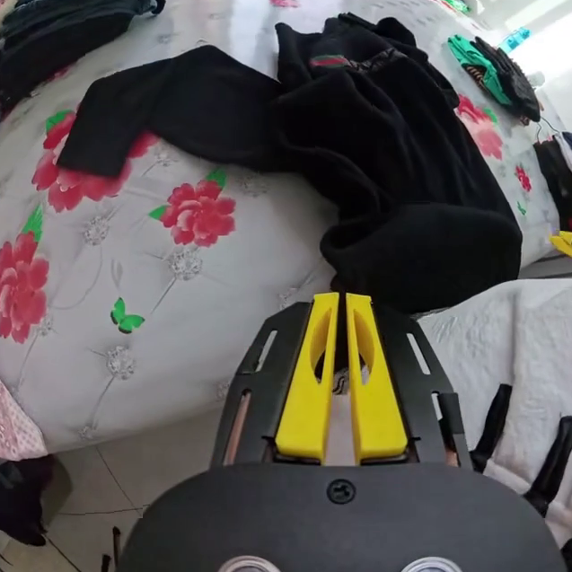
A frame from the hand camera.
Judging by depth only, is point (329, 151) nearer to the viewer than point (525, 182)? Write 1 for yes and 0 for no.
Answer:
1
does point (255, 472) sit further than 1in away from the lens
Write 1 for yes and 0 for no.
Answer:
1
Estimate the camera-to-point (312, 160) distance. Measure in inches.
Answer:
11.0in
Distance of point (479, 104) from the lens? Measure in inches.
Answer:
17.7in
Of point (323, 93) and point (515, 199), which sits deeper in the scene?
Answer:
point (515, 199)
